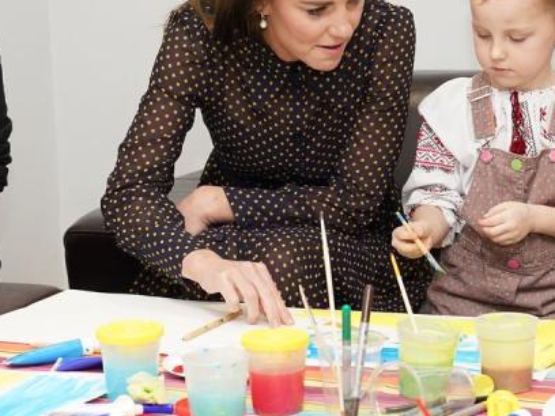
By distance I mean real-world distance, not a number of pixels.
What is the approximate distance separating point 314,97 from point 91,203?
1735 millimetres

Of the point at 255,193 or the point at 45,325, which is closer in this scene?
the point at 45,325

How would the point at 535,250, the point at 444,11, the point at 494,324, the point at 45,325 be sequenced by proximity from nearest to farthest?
the point at 494,324 → the point at 45,325 → the point at 535,250 → the point at 444,11

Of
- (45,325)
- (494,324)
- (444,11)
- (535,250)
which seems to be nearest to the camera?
(494,324)

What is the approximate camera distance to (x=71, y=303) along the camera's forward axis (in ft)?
6.49

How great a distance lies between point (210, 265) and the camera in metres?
1.93

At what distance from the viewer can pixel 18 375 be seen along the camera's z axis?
158 centimetres

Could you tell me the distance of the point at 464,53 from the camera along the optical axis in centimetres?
337

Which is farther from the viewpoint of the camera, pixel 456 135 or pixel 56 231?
pixel 56 231

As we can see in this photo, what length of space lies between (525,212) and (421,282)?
0.35 m

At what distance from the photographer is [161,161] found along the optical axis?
2230mm

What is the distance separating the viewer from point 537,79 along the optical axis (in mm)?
2303

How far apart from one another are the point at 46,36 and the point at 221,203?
5.75 feet

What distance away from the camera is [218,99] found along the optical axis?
235 cm

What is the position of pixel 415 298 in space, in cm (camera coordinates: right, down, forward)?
(27, 18, 244)

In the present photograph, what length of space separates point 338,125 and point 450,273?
0.36 metres

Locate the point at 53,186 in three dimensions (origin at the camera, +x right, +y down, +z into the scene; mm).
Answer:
(-721, -68, 3940)

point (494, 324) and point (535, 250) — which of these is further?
point (535, 250)

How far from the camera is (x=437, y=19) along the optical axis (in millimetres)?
3389

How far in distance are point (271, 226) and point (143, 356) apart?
0.86 meters

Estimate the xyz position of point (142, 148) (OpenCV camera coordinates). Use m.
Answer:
(-0.25, -0.11, 2.22)

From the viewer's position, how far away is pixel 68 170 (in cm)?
396

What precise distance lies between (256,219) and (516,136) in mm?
514
